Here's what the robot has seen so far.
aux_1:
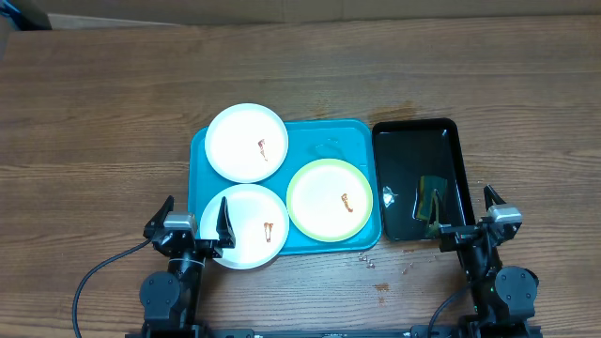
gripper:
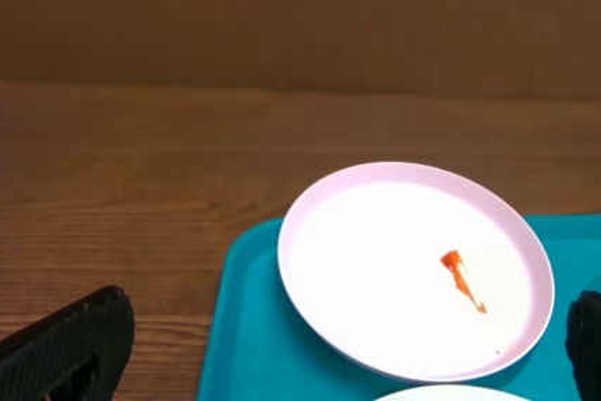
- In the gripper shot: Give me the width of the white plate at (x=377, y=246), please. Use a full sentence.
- The real-world width of the white plate at (x=377, y=246) is close to 18.3 centimeters.
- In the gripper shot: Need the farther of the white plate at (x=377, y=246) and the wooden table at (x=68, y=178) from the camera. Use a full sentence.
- Between the white plate at (x=377, y=246) and the wooden table at (x=68, y=178), the one lying at greater depth is the wooden table.
